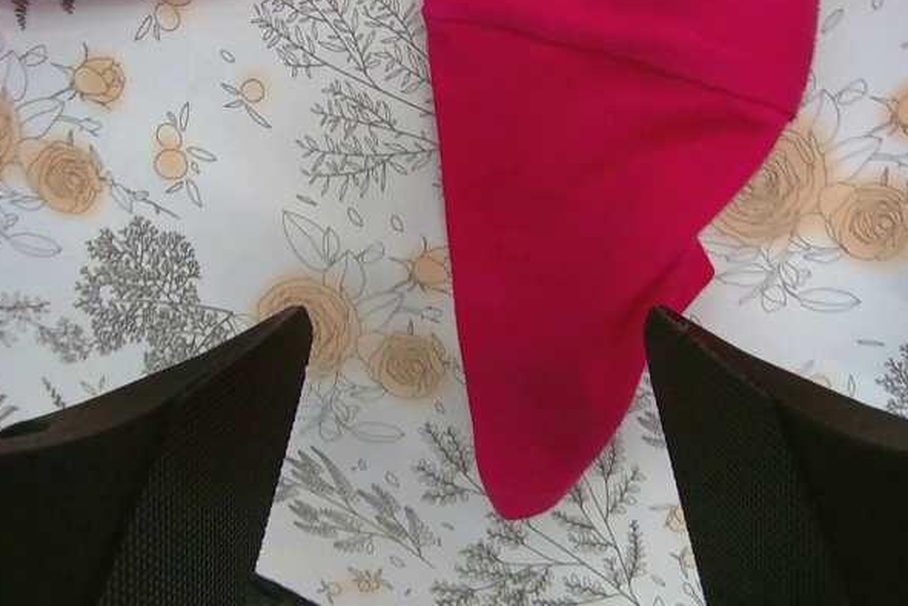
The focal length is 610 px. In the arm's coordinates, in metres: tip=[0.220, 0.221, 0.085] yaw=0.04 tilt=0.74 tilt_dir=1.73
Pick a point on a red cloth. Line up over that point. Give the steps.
Red cloth: pixel (623, 20)
Going straight down, the gripper lands at: (495, 277)
Gap right in the image ≈ 0.037 m
Gap up in the image ≈ 0.077 m
Image right, in the arm's axes = (cos(yaw), sin(yaw)) = (cos(0.04), sin(0.04)) = (0.999, 0.040)
Image up, in the arm's axes = (-sin(yaw), cos(yaw)) = (-0.040, 0.999)
Move = gap right * image right + gap up * image up = 0.037 * (0.999, 0.040) + 0.077 * (-0.040, 0.999) = (0.034, 0.078) m
Goal = tip + move = (0.220, 0.221) + (0.034, 0.078) = (0.254, 0.299) m
Distance to move = sqrt(0.034^2 + 0.078^2) = 0.085 m
Already lined up (within 0.02 m)? 0.085 >= 0.02, so no
